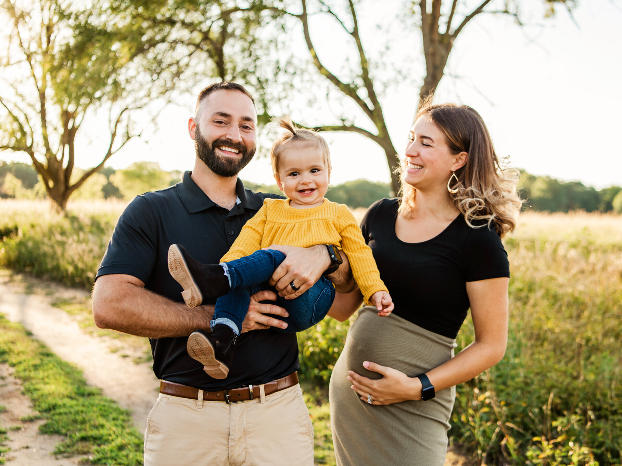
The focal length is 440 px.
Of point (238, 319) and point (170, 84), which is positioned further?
point (170, 84)

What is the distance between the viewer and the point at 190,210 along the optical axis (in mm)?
2147

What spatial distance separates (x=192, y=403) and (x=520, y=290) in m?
5.65

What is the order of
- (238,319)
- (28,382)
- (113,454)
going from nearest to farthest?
(238,319)
(113,454)
(28,382)

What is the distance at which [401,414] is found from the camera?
2176mm

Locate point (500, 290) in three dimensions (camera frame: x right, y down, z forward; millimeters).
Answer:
(886, 267, 2053)

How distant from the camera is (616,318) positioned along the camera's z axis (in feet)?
17.7

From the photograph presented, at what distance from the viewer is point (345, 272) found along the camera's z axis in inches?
89.1

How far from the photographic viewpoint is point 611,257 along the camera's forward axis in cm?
669

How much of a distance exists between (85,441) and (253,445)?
9.19ft

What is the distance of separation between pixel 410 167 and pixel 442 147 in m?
0.19

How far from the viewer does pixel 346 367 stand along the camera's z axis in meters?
2.41

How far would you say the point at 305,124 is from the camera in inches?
322

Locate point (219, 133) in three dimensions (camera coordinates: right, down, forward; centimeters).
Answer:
(-47, -51, 225)

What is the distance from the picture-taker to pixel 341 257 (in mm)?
2228

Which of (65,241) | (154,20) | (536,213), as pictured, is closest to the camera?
(154,20)

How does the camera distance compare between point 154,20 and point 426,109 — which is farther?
point 154,20

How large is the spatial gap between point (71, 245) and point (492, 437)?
10.3 meters

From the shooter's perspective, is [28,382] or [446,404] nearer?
[446,404]

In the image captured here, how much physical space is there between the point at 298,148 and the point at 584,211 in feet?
66.5

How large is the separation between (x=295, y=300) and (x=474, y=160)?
117cm

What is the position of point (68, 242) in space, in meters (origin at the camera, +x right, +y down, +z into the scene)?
(-5.94, 0.24, 10.69)

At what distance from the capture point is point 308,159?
91.7 inches
